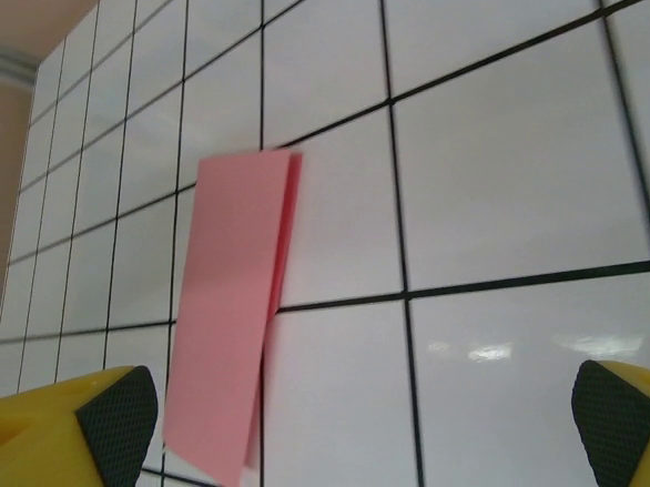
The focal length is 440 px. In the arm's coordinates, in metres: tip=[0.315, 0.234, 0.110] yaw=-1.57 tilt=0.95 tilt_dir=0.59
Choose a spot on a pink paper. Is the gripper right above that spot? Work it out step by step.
Pink paper: at (245, 192)
Going straight down, the gripper lands at: (521, 368)
Gap right in the image ≈ -0.164 m
Gap up in the image ≈ 0.108 m
Image right, in the arm's axes = (cos(yaw), sin(yaw)) = (cos(-1.57), sin(-1.57)) = (0.001, -1.000)
Image up, in the arm's axes = (-sin(yaw), cos(yaw)) = (1.000, 0.001)
Move = gap right × image right + gap up × image up = -0.164 × (0.001, -1.000) + 0.108 × (1.000, 0.001) = (0.108, 0.164) m
New position = tip + move = (0.315, 0.234) + (0.108, 0.164) = (0.423, 0.398) m
Distance to move = √(0.108² + 0.164²) = 0.196 m
Lined up (within 0.02 m)? 0.196 ≥ 0.02, so no
